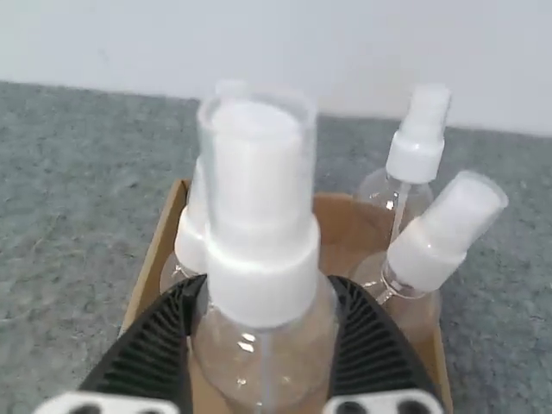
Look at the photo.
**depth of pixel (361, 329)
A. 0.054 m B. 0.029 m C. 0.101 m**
C

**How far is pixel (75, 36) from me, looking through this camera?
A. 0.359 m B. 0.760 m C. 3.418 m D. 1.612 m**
A

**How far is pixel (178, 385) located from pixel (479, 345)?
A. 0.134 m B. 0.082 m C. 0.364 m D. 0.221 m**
D

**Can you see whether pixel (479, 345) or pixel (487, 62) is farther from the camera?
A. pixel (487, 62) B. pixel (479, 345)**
A

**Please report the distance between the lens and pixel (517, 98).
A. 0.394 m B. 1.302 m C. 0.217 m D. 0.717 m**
A

